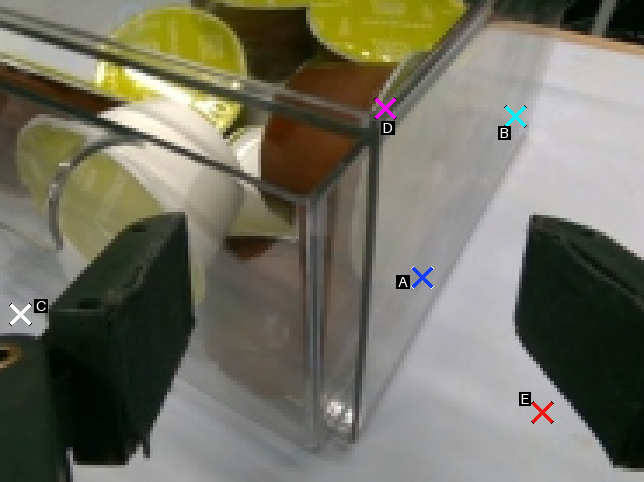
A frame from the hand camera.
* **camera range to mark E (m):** 0.166
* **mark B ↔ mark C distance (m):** 0.204
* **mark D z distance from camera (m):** 0.084
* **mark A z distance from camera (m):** 0.157
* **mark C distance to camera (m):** 0.192
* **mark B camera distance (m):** 0.214
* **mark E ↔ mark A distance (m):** 0.058
